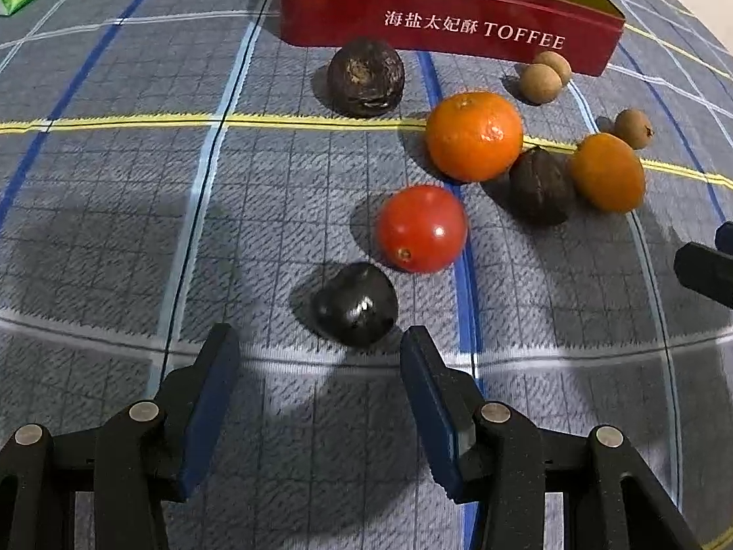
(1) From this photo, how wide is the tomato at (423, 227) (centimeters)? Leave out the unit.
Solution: 3.1
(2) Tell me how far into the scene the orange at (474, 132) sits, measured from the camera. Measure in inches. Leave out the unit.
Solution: 5.6
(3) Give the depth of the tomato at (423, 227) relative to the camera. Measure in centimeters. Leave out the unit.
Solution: 12.8
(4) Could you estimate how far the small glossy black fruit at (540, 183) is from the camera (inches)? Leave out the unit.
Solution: 5.6
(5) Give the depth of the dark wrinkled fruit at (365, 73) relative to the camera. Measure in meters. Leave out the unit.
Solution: 0.175
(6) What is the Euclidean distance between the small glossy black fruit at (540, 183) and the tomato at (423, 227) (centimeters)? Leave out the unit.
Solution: 5.8
